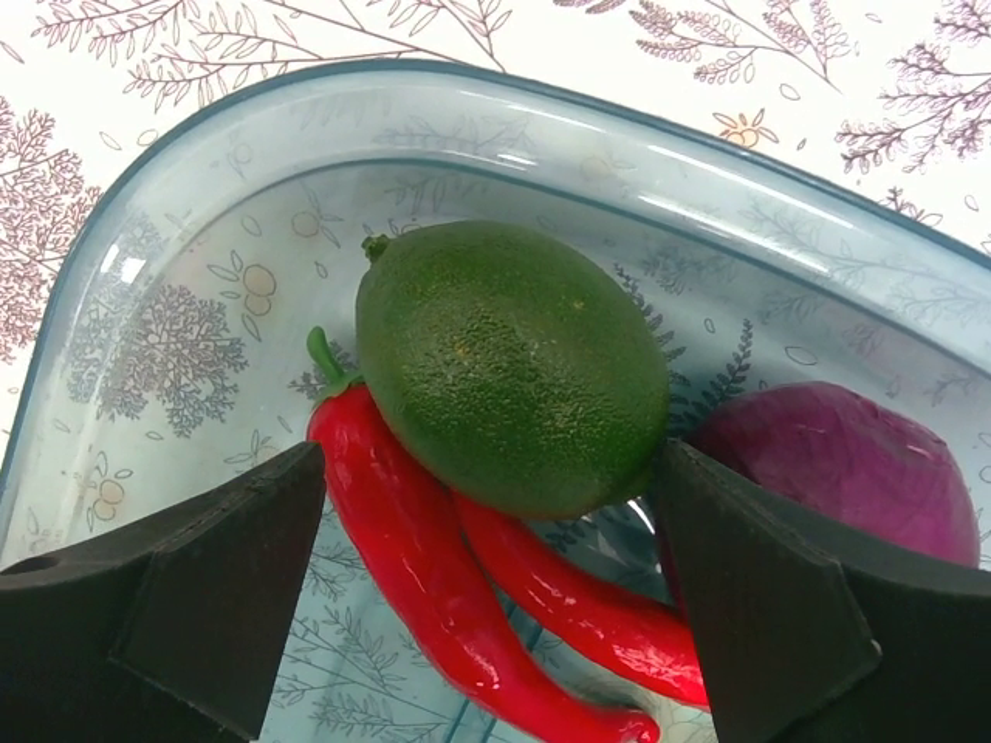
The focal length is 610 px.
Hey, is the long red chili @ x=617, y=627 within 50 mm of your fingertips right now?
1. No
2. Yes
1
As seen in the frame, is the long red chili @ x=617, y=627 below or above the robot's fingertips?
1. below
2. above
1
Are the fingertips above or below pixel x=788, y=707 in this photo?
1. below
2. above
2
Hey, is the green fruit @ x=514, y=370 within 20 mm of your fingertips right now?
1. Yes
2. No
2
